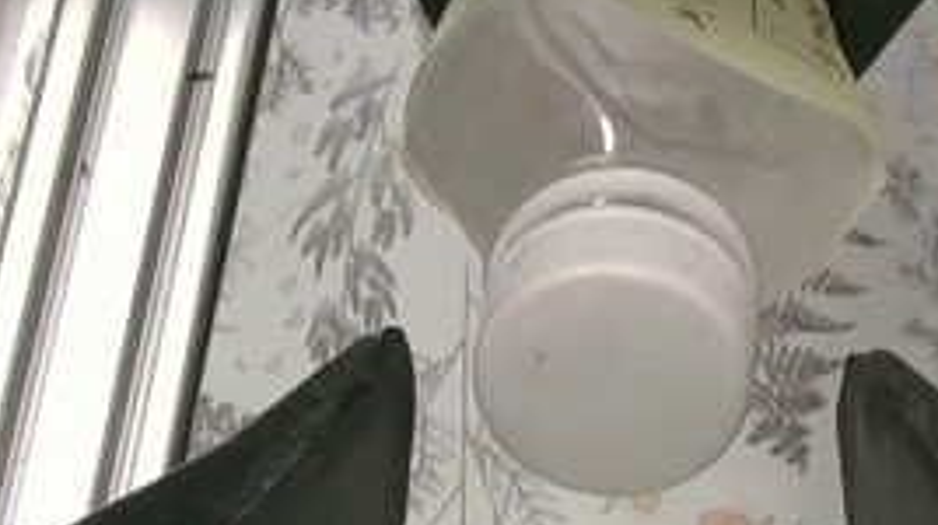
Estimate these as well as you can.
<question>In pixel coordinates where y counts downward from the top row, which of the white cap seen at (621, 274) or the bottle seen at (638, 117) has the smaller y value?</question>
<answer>the bottle</answer>
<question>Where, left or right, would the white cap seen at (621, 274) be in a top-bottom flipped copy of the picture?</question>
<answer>right</answer>
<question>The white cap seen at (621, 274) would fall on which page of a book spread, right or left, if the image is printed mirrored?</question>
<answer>left</answer>
